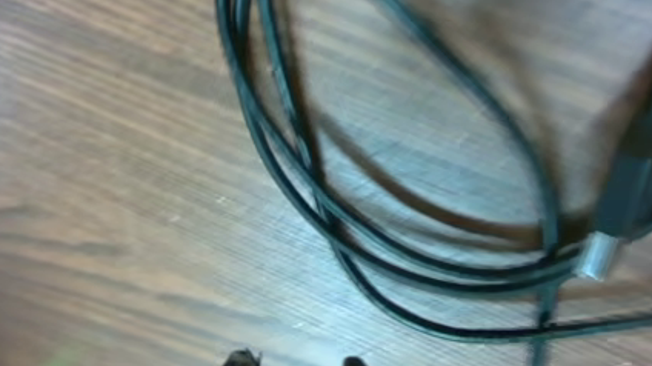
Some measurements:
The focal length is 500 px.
### What is the distance between the camera and the spot at pixel 554,36, in centimeters?
Approximately 12.4 centimetres.

### Is the spot at pixel 402,128 in excess of 20 centimetres from the lens?
No.

### Answer this for the image: the spot at pixel 260,229 closer to the camera than the spot at pixel 466,128?
No.

### Tell me how far into the scene the spot at pixel 503,200 sits, measured from the camera. (Unit: centimeters)
Approximately 14.7 centimetres.

